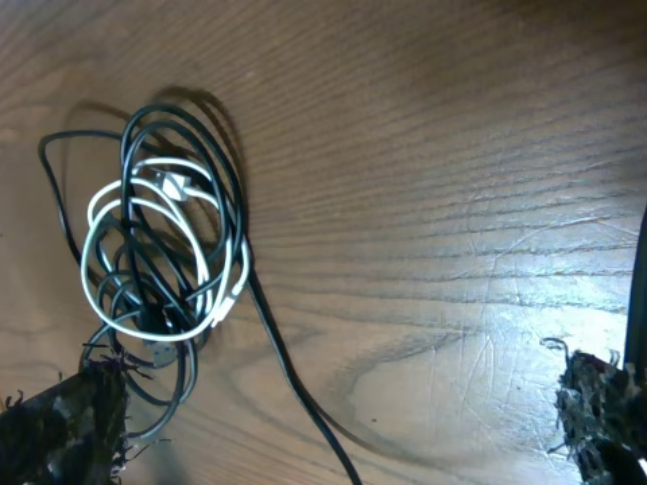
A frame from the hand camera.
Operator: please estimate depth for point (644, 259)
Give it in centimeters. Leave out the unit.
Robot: 12.7
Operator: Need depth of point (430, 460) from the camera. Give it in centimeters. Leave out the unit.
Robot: 20.2
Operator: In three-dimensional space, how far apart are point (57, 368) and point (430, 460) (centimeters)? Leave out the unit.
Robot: 48.1
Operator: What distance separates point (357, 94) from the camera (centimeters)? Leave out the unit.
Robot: 16.9
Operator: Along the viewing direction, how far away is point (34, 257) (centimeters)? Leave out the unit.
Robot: 45.3
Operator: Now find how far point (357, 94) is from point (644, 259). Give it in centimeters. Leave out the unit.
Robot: 11.2
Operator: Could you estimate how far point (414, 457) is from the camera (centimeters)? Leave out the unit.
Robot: 20.8
